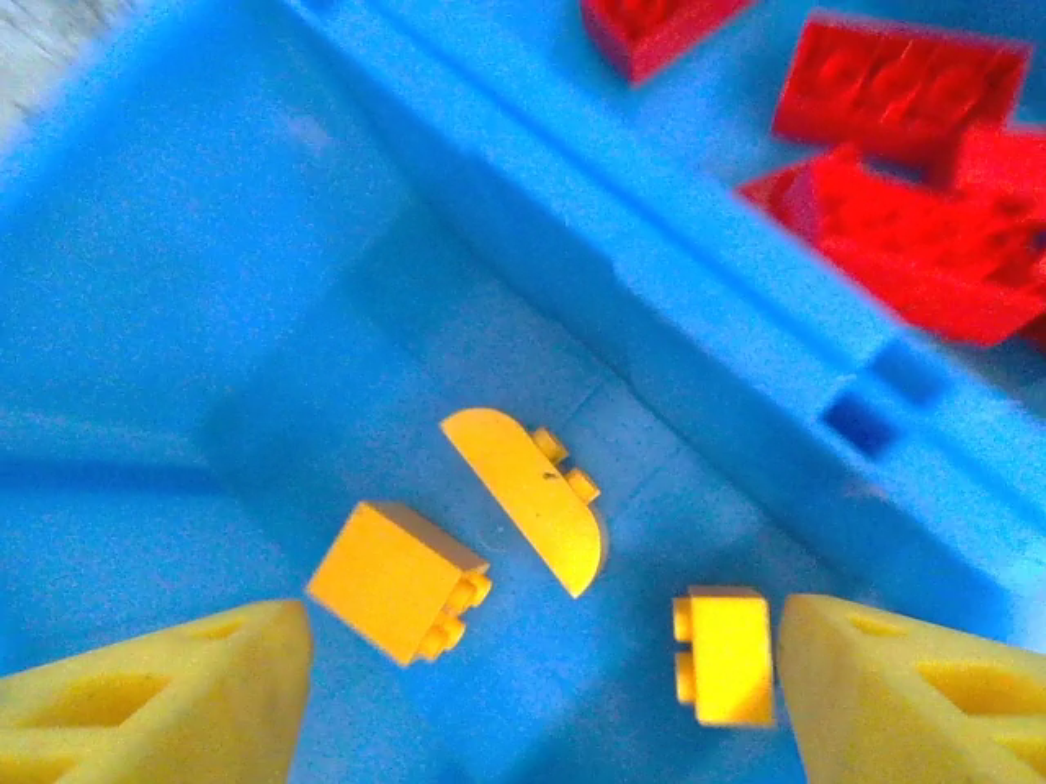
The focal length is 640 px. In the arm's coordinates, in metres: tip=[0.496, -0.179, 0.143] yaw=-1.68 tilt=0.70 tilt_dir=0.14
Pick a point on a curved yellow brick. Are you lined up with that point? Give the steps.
Curved yellow brick: pixel (514, 461)
Going straight down, the gripper lands at: (616, 582)
Error right in the image ≈ -0.026 m
Error up in the image ≈ 0.036 m
Image right, in the arm's axes = (cos(yaw), sin(yaw)) = (cos(-1.68), sin(-1.68)) = (-0.109, -0.994)
Image up, in the arm's axes = (-sin(yaw), cos(yaw)) = (0.994, -0.109)
Move = error right × image right + error up × image up = -0.026 × (-0.109, -0.994) + 0.036 × (0.994, -0.109) = (0.039, 0.022) m
Goal = tip + move = (0.496, -0.179) + (0.039, 0.022) = (0.535, -0.157) m
Length of the move = √(0.039² + 0.022²) = 0.045 m
Lined up (within 0.02 m)? 0.045 ≥ 0.02, so no
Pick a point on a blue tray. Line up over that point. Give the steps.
Blue tray: pixel (299, 232)
Going straight down, the gripper lands at: (616, 582)
Error right in the image ≈ -0.097 m
Error up in the image ≈ 0.113 m
Image right, in the arm's axes = (cos(yaw), sin(yaw)) = (cos(-1.68), sin(-1.68)) = (-0.109, -0.994)
Image up, in the arm's axes = (-sin(yaw), cos(yaw)) = (0.994, -0.109)
Move = error right × image right + error up × image up = -0.097 × (-0.109, -0.994) + 0.113 × (0.994, -0.109) = (0.123, 0.084) m
Goal = tip + move = (0.496, -0.179) + (0.123, 0.084) = (0.619, -0.095) m
Length of the move = √(0.123² + 0.084²) = 0.149 m
Lined up to begin with (within 0.02 m)? 0.149 ≥ 0.02, so no
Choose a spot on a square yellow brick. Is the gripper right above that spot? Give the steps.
Square yellow brick: pixel (394, 575)
Going straight down, the gripper lands at: (616, 582)
Error right in the image ≈ -0.062 m
Error up in the image ≈ 0.004 m
Image right, in the arm's axes = (cos(yaw), sin(yaw)) = (cos(-1.68), sin(-1.68)) = (-0.109, -0.994)
Image up, in the arm's axes = (-sin(yaw), cos(yaw)) = (0.994, -0.109)
Move = error right × image right + error up × image up = -0.062 × (-0.109, -0.994) + 0.004 × (0.994, -0.109) = (0.011, 0.061) m
Goal = tip + move = (0.496, -0.179) + (0.011, 0.061) = (0.507, -0.118) m
Length of the move = √(0.011² + 0.061²) = 0.062 m
Lined up (within 0.02 m)? 0.062 ≥ 0.02, so no
